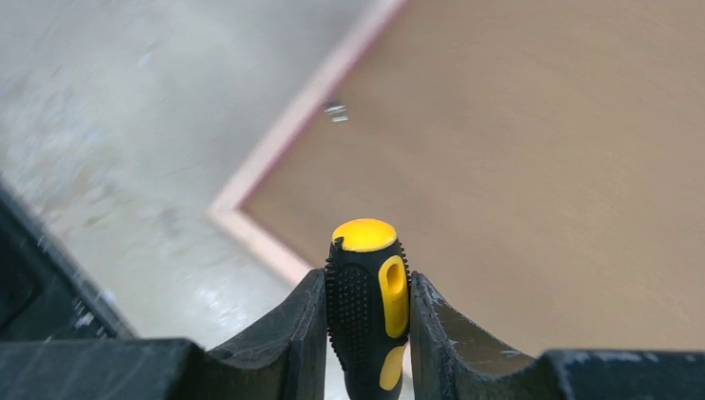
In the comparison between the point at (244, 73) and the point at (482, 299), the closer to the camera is the point at (482, 299).
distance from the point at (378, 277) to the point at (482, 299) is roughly 17 cm
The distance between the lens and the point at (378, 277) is 13 cm.
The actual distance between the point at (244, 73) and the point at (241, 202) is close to 11 cm.
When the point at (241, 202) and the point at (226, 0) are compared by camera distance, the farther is the point at (226, 0).
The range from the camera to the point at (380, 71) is 31 cm.
